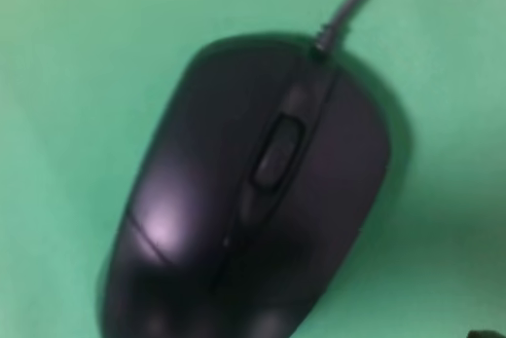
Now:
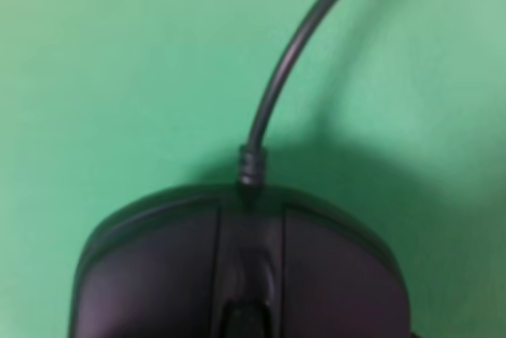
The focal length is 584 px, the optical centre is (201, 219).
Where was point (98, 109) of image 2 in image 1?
[153, 0]
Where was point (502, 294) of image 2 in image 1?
[477, 193]
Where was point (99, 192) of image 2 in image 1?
[146, 74]
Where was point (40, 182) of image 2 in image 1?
[98, 62]
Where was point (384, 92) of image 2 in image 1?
[393, 3]
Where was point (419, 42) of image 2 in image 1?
out of view
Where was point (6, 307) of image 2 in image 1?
[59, 171]
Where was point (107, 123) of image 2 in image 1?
[159, 13]
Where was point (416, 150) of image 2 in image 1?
[415, 57]
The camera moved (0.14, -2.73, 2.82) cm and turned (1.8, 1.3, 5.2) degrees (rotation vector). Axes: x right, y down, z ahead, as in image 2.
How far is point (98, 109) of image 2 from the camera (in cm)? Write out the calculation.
In image 1: (153, 0)
Lens distortion: small
Corrected for the turn = (153, 0) rotated by (-1.8, -1.3, -5.2) degrees = (122, 26)
Disparity in y = 26 − 109 = -83 px
Pixels from centre = 26 − 219 = -193 px
Depth = (focal length × move down − pixels from centre × move ahead) / disparity = (584 × (-2.73) − (-193) × 2.82) / (-83) = (-1594.32 − (-544.26)) / (-83) = -1050.06 / (-83) = 12.7 cm
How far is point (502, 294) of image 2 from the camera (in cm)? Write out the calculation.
In image 1: (477, 193)
Lens distortion: small
Corrected for the turn = (477, 193) rotated by (-1.8, -1.3, -5.2) degrees = (458, 188)
Disparity in y = 188 − 294 = -106 px
Pixels from centre = 188 − 219 = -31 px
Depth = (focal length × move down − pixels from centre × move ahead) / disparity = (584 × (-2.73) − (-31) × 2.82) / (-106) = (-1594.32 − (-87.42)) / (-106) = -1506.9 / (-106) = 14.2 cm
